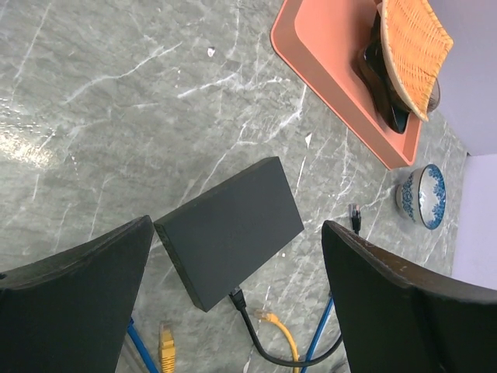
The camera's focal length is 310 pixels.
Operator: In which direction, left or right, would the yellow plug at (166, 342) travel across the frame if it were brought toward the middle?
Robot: Right
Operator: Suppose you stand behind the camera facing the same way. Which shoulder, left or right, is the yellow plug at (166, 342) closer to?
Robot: Left
